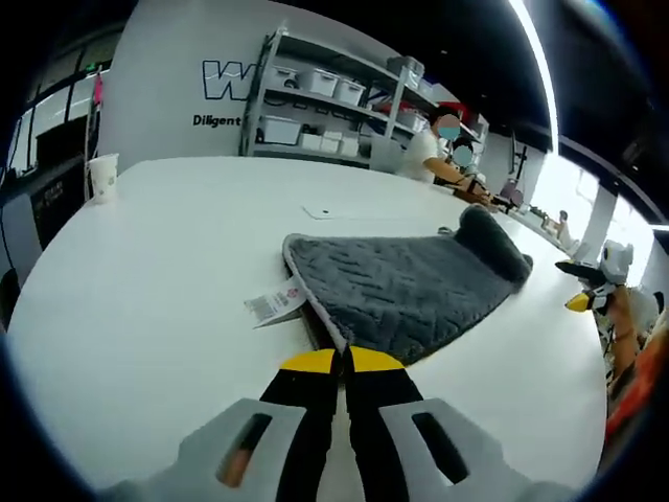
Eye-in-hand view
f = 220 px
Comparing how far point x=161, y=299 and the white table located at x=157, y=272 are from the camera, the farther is the white table located at x=157, y=272.
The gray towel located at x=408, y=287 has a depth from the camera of 0.211 metres.
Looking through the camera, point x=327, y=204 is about 0.422 metres away.
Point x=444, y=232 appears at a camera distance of 0.434 metres.
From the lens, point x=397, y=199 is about 0.621 metres away.
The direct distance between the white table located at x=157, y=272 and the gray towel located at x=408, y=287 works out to 0.245 metres.
